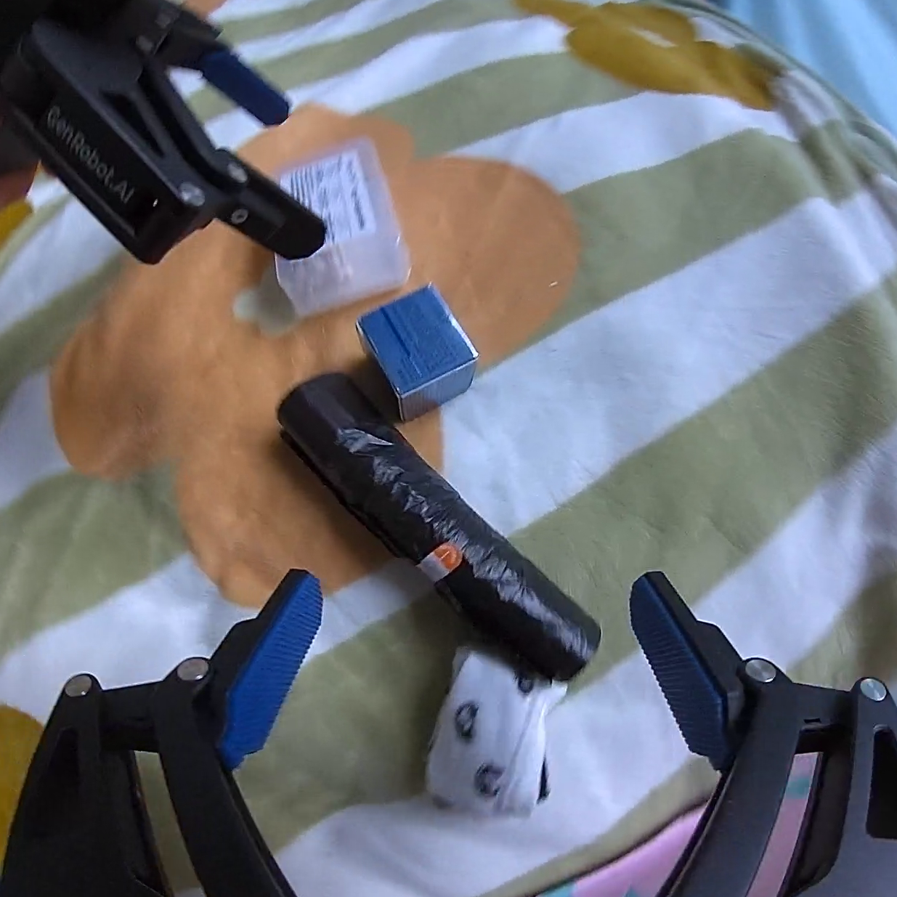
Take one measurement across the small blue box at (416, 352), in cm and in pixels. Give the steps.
Actual span ~ 3.4 cm
Endpoints: (381, 370), (462, 329)
Apparent span = sqrt((462 - 381)**2 + (370 - 329)**2) = 91 px
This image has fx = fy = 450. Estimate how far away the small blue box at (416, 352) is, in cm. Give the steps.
Distance = focal length * actual span / apparent span = 450 * 3.4 / 91 = 16.8 cm
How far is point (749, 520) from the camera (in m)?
0.18
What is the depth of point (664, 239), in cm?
20.2
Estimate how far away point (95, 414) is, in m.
0.17
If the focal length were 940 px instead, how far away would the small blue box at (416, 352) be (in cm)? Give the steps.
Distance = focal length * actual span / apparent span = 940 * 3.4 / 91 = 35.1 cm
